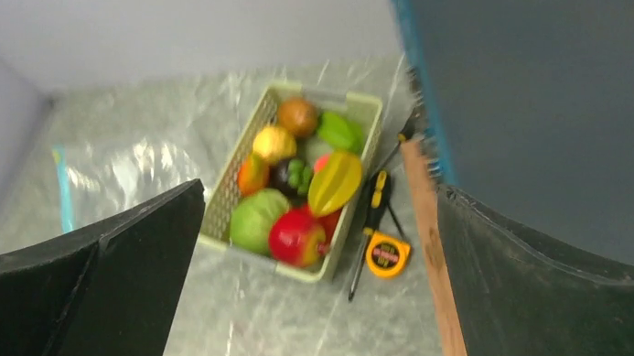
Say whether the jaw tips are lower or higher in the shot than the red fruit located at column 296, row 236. higher
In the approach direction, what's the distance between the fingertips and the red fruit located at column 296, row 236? 148 millimeters
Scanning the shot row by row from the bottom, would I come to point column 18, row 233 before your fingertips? yes
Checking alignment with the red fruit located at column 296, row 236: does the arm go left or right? left
